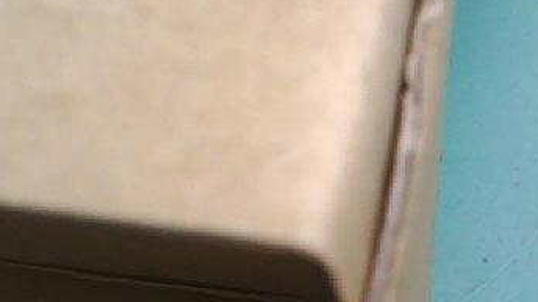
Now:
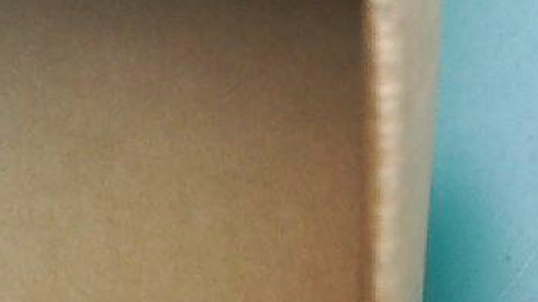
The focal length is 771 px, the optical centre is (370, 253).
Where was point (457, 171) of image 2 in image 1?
[453, 185]
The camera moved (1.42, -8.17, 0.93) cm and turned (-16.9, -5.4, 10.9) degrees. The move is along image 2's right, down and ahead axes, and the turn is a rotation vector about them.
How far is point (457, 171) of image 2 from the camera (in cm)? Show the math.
Same point in image 1: (453, 185)
Lens distortion: small
Corrected for the turn = (453, 185) rotated by (16.9, 5.4, -10.9) degrees = (498, -83)
Disparity in y = -83 - 171 = -254 px
Pixels from centre = -83 - 253 = -336 px
Depth = (focal length * move down - pixels from centre * move ahead) / disparity = (771 * (-8.17) - (-336) * 0.93) / (-254) = (-6299.07 - (-312.48)) / (-254) = -5986.59 / (-254) = 23.6 cm
